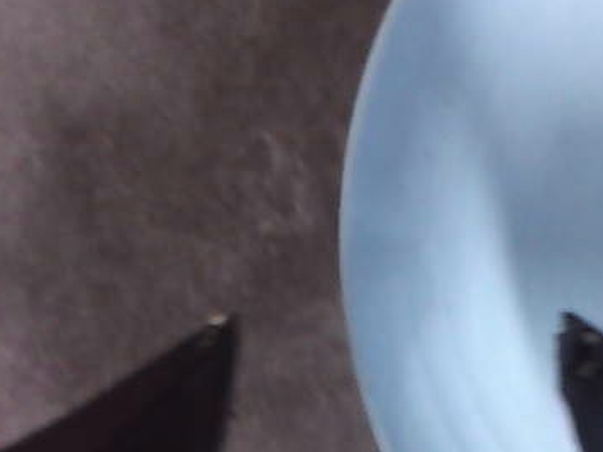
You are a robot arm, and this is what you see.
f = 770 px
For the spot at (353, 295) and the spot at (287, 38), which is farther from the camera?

The spot at (287, 38).

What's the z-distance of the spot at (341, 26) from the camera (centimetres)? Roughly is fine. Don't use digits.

Sixteen centimetres.

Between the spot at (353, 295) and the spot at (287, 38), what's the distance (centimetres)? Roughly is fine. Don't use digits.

Six centimetres.

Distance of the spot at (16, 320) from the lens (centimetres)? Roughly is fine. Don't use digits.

Seventeen centimetres.

